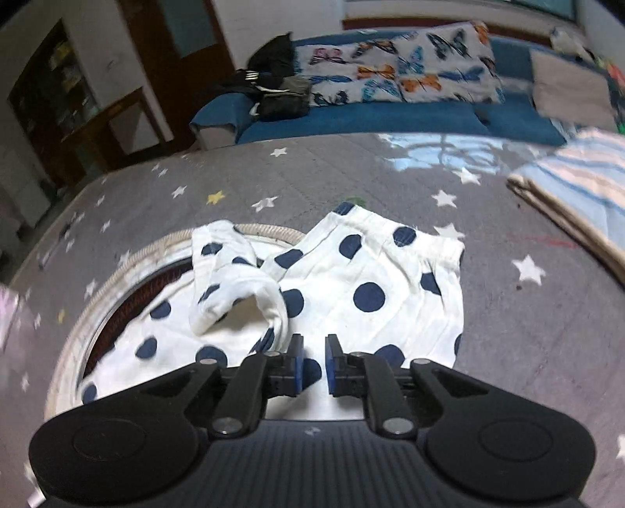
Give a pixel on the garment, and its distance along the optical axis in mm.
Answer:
[371, 289], 186 mm

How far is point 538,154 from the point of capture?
258 millimetres

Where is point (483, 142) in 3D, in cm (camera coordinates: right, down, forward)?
(21.4, -15.7, 28.9)

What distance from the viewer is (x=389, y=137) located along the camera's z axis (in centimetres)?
33.1

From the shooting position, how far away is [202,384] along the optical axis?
6.8 centimetres

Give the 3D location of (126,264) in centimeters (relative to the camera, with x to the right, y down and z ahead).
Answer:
(-20.7, -0.5, 27.6)

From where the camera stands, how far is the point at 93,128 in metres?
1.553

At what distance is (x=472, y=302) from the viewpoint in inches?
6.62

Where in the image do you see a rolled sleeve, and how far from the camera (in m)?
[230, 285], 0.170 m

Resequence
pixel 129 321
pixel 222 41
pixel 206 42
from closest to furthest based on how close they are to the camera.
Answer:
1. pixel 129 321
2. pixel 222 41
3. pixel 206 42

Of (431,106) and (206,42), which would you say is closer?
(431,106)

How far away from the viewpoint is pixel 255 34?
1479mm

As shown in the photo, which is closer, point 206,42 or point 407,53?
point 407,53

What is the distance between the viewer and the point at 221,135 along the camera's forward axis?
1.213m

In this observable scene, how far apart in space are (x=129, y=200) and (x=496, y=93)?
5.617ft

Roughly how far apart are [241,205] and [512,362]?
27.7 cm

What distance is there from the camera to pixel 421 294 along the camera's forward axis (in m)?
0.174

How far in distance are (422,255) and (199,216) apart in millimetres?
233

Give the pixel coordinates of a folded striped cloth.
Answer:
[578,188]

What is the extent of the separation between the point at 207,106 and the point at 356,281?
1.405 meters
